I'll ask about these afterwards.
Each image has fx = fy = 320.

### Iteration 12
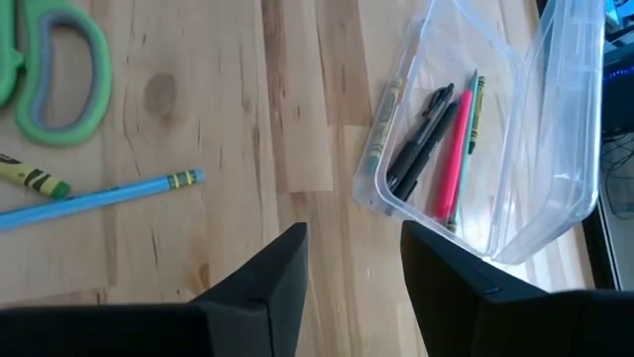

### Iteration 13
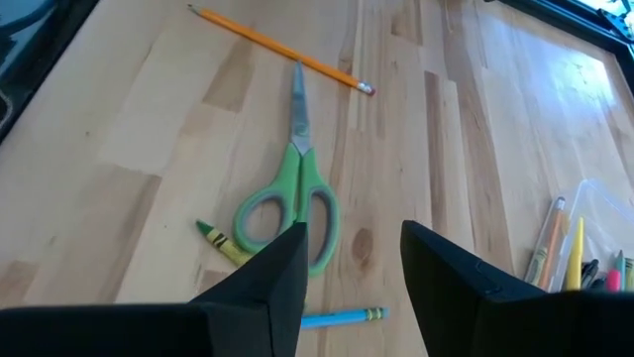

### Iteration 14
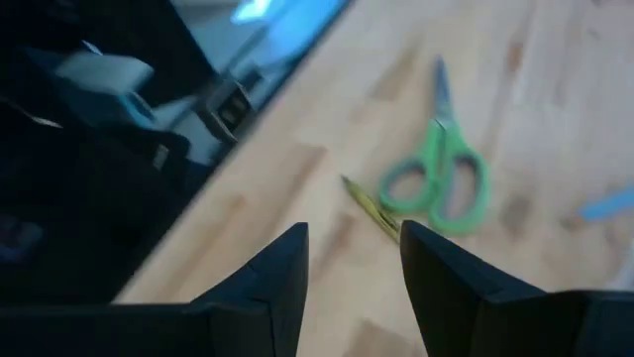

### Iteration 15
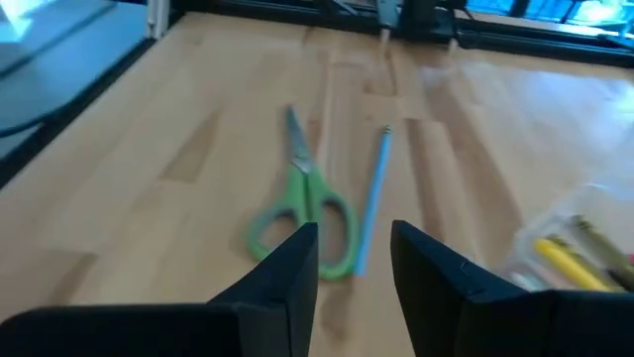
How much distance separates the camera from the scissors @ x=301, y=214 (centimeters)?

24.6 centimetres

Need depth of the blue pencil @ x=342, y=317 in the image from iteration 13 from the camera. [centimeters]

22.0 centimetres

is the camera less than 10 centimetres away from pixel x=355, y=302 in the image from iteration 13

No

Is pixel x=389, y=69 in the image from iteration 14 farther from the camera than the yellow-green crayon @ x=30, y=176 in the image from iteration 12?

Yes

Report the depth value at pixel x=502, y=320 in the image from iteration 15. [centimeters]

4.7 centimetres

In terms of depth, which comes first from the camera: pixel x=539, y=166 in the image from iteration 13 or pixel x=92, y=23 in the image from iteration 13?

Pixel x=92, y=23 in the image from iteration 13

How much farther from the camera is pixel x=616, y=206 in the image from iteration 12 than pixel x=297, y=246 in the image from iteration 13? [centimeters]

31.8 centimetres

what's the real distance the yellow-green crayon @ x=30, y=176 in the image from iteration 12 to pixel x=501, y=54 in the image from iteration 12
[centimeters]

44.0 centimetres

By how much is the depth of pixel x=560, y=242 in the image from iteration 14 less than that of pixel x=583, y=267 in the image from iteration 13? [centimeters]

12.5 centimetres

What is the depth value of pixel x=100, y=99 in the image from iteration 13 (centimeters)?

22.8 centimetres

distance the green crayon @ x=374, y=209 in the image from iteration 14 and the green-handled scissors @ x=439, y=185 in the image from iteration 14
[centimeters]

5.0 centimetres

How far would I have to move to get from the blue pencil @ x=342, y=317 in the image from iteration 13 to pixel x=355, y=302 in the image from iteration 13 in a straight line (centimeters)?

1.7 centimetres

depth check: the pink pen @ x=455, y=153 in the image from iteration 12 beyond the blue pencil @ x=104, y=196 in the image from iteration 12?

Yes

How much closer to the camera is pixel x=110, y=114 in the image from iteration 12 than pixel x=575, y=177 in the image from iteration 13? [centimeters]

21.5 centimetres

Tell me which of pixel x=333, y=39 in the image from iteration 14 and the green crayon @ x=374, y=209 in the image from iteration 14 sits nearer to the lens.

The green crayon @ x=374, y=209 in the image from iteration 14

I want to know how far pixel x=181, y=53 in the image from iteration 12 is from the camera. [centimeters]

19.3 centimetres

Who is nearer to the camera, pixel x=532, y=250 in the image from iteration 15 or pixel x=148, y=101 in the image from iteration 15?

Pixel x=532, y=250 in the image from iteration 15

